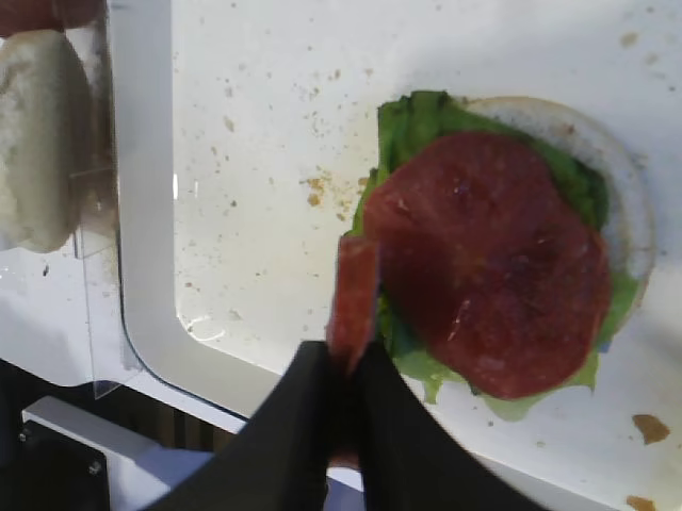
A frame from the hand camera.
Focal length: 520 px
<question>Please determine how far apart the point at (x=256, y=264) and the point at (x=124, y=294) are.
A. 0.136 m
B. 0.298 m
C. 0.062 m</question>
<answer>C. 0.062 m</answer>
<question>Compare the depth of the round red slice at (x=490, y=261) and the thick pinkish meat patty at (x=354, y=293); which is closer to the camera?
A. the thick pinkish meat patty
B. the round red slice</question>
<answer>A. the thick pinkish meat patty</answer>
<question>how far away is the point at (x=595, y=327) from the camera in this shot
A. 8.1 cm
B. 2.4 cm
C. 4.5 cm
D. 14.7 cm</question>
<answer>D. 14.7 cm</answer>
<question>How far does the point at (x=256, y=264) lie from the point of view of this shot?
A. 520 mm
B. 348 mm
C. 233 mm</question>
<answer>C. 233 mm</answer>
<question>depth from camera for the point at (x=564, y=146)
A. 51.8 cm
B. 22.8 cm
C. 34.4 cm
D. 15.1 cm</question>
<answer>D. 15.1 cm</answer>
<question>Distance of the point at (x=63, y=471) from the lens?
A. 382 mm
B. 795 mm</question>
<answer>A. 382 mm</answer>
